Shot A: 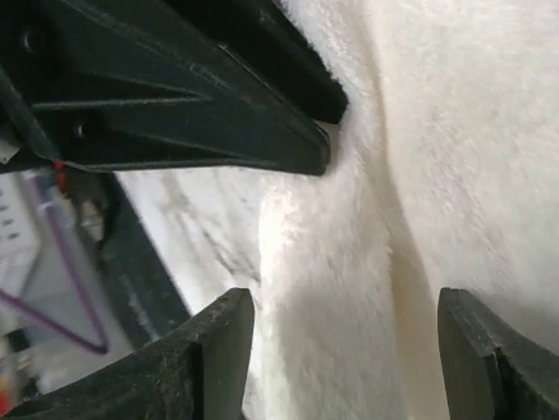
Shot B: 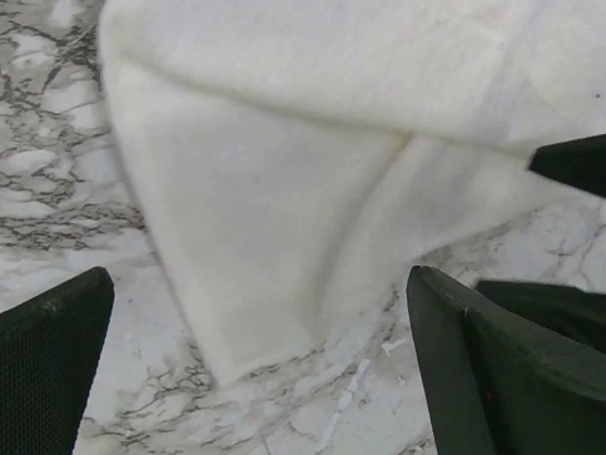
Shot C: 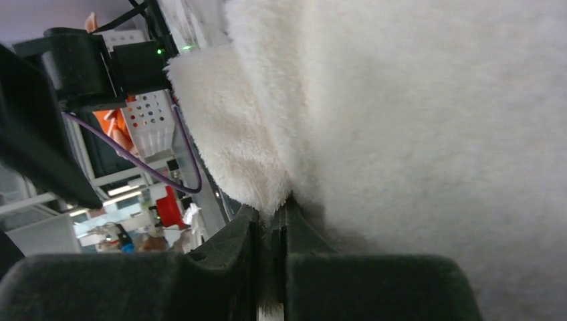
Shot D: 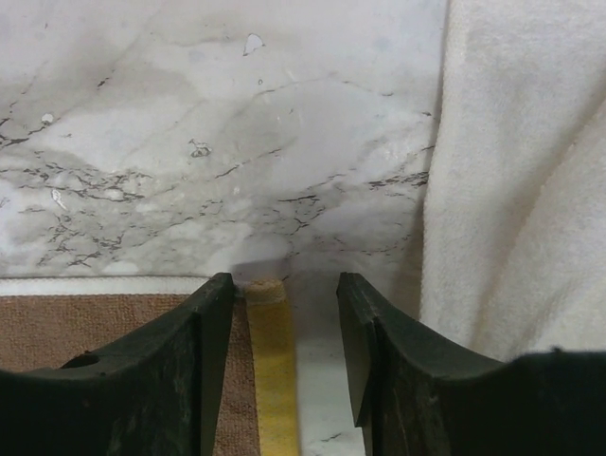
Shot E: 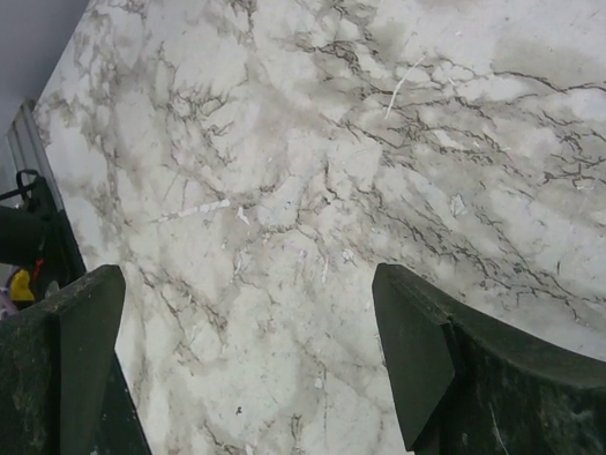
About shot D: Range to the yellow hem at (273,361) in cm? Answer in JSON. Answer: {"estimate_cm": 15.8}
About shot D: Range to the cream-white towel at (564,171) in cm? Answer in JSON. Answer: {"estimate_cm": 12.6}
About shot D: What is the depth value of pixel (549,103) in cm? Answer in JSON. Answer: {"estimate_cm": 13.5}
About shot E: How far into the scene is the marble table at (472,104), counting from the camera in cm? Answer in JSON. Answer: {"estimate_cm": 26.1}
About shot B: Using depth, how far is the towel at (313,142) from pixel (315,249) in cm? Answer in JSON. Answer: {"estimate_cm": 6.1}
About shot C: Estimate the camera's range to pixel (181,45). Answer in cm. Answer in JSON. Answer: {"estimate_cm": 32.0}
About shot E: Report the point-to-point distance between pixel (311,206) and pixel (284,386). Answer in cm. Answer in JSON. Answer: {"estimate_cm": 10.9}
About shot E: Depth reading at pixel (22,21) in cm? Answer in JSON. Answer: {"estimate_cm": 65.6}
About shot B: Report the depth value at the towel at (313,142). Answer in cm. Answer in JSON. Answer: {"estimate_cm": 30.8}
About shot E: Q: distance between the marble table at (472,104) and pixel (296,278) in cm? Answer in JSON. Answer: {"estimate_cm": 14.1}
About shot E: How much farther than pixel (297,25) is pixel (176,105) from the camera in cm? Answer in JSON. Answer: {"estimate_cm": 8.4}
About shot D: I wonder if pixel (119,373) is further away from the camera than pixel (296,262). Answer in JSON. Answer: {"estimate": false}
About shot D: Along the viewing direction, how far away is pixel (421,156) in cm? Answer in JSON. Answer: {"estimate_cm": 14.3}
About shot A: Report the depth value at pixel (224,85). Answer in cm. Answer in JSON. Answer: {"estimate_cm": 14.6}
